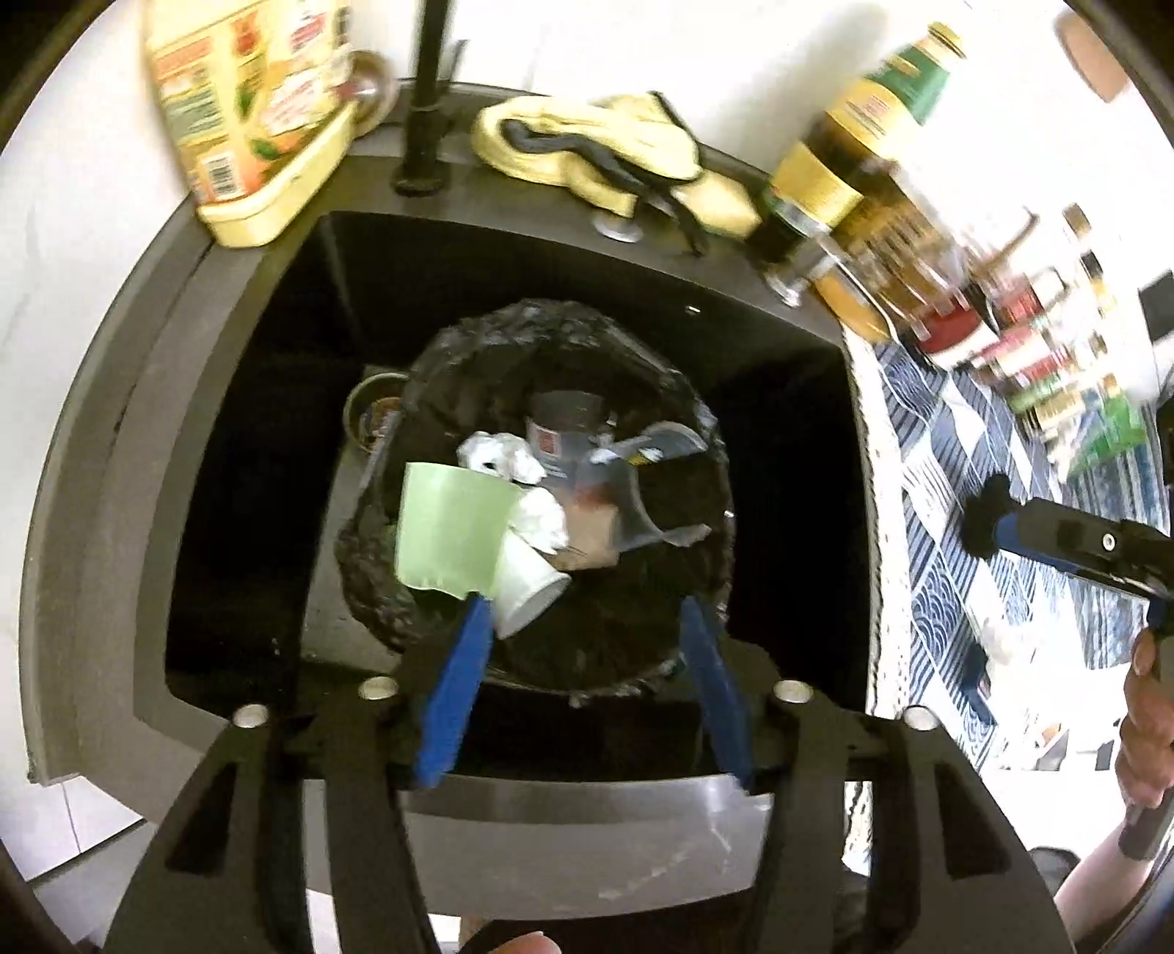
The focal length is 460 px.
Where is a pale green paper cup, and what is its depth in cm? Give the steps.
Position in the image: (454, 511)
Edges: (440, 590), (466, 469)
Size in pixels = √((466 - 440)² + (590 - 469)²) = 124 px
Actual size ≈ 8.4 cm
Distance from the camera = focal length × actual size / size in pixels = 460 × 8.4 / 124 = 31.2 cm
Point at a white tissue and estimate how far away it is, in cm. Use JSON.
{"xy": [540, 521], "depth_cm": 31.3}
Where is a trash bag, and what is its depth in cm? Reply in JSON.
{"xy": [609, 634], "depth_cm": 31.3}
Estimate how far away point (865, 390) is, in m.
0.304
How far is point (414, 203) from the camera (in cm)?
24.0
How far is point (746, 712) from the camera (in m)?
0.072
